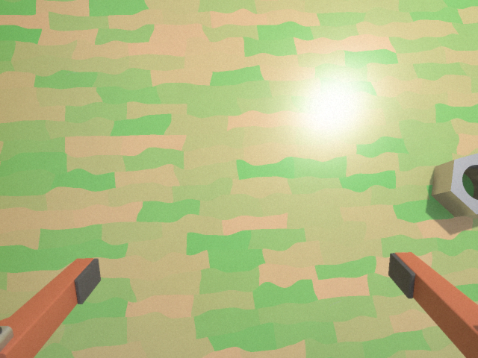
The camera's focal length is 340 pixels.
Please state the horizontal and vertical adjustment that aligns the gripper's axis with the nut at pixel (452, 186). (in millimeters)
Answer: 140 mm to the right / 6 mm up
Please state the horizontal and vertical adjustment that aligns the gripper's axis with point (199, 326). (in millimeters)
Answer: 27 mm to the left / 78 mm down
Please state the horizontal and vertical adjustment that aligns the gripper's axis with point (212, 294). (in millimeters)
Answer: 19 mm to the left / 61 mm down
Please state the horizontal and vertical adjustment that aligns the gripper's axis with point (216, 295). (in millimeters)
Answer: 17 mm to the left / 62 mm down
